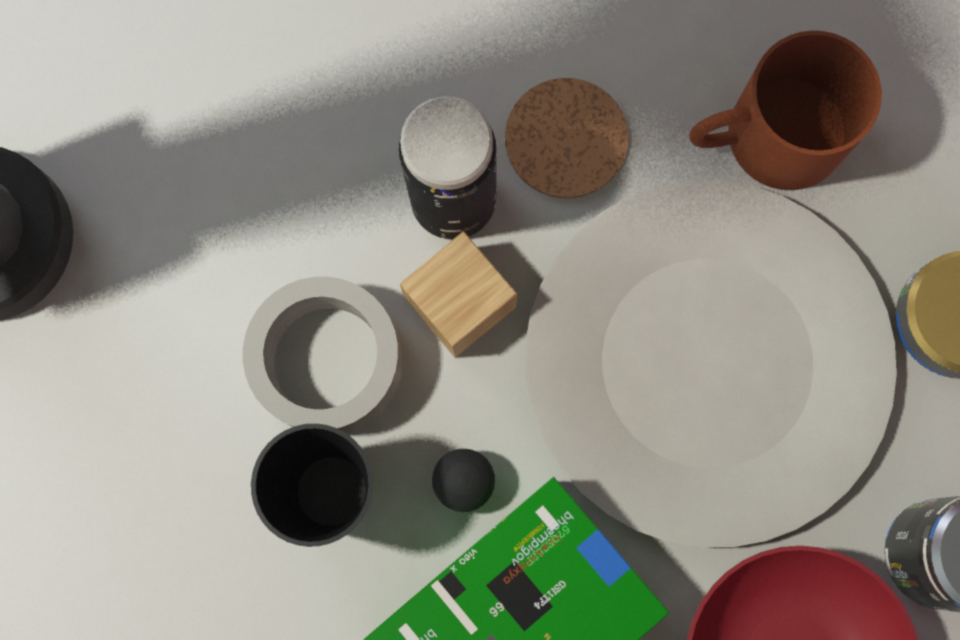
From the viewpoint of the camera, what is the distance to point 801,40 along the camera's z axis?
90.9 centimetres

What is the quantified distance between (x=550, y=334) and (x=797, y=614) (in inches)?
9.91

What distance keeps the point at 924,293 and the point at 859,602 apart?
21.2cm

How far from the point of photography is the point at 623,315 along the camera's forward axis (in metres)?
0.96

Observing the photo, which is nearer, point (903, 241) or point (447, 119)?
point (447, 119)

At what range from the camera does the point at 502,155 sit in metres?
0.98

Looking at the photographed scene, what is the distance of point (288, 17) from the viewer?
1.00m

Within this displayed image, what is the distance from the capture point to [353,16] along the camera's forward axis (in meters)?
1.00

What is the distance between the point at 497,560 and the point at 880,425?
0.28 metres

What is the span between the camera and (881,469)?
3.093 feet

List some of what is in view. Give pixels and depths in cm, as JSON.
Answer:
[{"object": "plate", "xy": [710, 363], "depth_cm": 95.2}, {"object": "block", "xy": [459, 294], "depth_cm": 90.9}]

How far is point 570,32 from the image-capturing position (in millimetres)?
997

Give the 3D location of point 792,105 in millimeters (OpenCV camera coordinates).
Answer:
(224, -154, 982)

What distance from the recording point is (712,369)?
3.120 feet

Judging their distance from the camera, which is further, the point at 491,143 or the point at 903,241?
the point at 903,241

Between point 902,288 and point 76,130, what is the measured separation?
1.962 ft

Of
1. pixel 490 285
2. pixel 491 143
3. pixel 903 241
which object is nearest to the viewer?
pixel 491 143

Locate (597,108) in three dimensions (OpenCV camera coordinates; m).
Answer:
(0.084, -0.152, 0.983)
